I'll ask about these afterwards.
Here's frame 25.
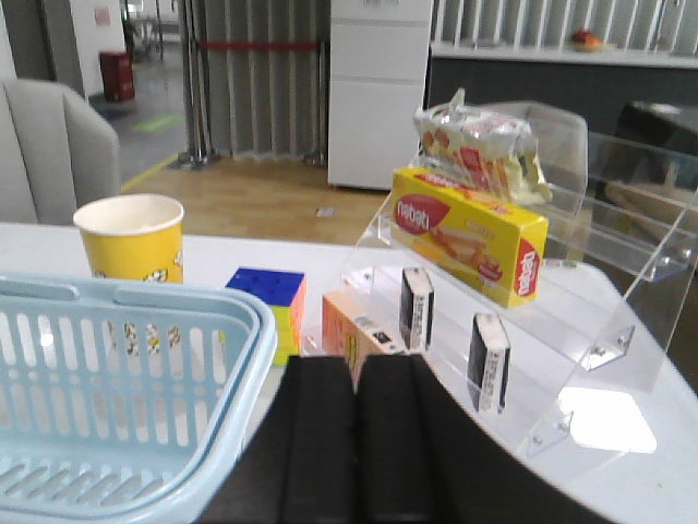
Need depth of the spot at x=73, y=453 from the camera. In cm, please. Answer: 51.0cm
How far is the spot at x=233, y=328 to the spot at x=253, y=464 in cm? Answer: 36.9cm
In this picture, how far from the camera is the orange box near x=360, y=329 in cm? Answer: 57.8cm
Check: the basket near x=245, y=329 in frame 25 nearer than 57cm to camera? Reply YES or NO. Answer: YES
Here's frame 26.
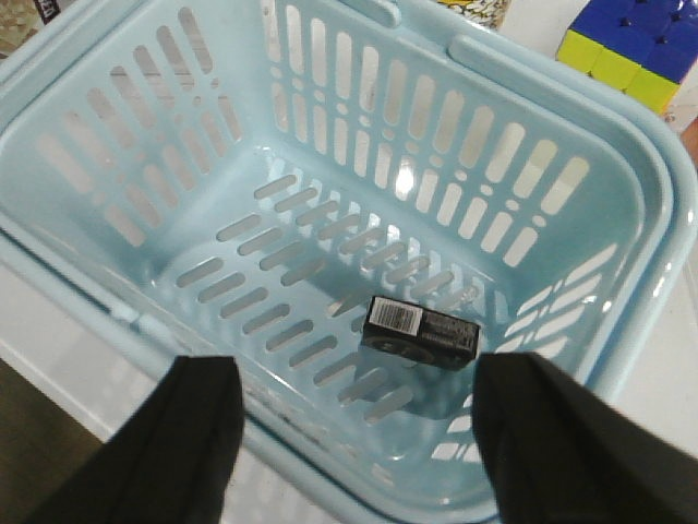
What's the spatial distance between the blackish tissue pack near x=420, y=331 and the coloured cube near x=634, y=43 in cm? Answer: 26.5cm
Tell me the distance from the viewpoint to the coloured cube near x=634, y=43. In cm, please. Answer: 39.5cm
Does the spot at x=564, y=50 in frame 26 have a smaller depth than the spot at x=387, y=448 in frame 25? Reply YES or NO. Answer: NO
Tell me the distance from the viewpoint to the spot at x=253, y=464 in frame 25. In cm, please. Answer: 8.0cm
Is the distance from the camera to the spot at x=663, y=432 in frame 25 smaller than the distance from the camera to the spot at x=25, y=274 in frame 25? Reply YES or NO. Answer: NO
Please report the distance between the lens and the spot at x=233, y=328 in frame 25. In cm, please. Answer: 43.9cm
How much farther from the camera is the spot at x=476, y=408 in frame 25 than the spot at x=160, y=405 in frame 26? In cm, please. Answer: 39.1cm
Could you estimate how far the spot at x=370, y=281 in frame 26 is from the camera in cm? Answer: 41.4cm
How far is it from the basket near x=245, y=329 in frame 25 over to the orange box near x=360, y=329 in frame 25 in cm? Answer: 17.9cm
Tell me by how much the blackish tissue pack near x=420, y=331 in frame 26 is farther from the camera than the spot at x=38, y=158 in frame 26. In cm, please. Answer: 5.4cm
